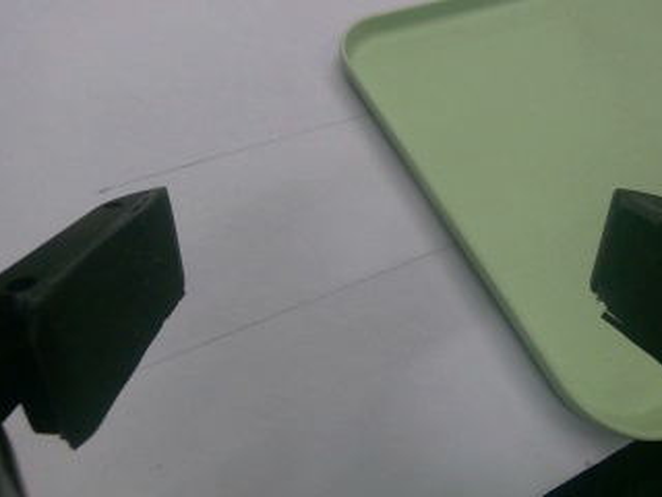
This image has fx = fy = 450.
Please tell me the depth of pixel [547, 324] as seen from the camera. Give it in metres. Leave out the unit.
0.189
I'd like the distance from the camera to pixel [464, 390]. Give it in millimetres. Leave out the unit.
175
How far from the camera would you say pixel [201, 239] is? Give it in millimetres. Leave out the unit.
201
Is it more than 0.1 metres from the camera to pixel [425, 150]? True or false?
true
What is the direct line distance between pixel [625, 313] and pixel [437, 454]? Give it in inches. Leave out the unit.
4.1
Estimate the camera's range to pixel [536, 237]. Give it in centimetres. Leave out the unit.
21.1
